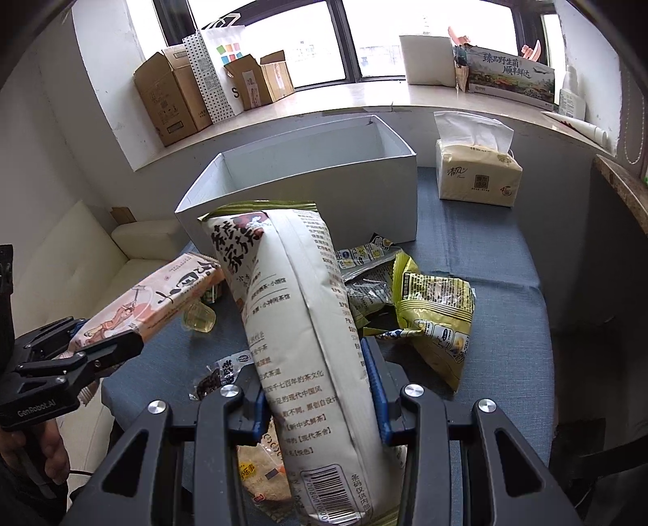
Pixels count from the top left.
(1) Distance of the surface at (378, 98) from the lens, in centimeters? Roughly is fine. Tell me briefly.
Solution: In camera coordinates, the surface at (378, 98) has a depth of 42 centimeters.
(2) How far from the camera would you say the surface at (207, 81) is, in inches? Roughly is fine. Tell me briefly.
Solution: Relative to the camera, the surface at (207, 81) sits at a depth of 23 inches.
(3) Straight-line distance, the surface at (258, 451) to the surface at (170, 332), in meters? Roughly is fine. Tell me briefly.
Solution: The surface at (170, 332) lies at a distance from the surface at (258, 451) of about 0.22 meters.
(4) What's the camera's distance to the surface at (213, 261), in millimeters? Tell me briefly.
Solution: The distance from the camera to the surface at (213, 261) is 213 millimeters.
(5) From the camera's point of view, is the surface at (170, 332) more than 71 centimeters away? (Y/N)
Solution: N
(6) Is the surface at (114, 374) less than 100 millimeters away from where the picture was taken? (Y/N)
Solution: N
